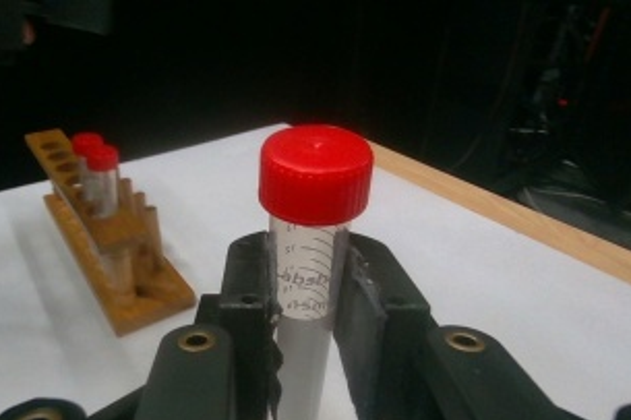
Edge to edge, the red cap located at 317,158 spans 16 mm.
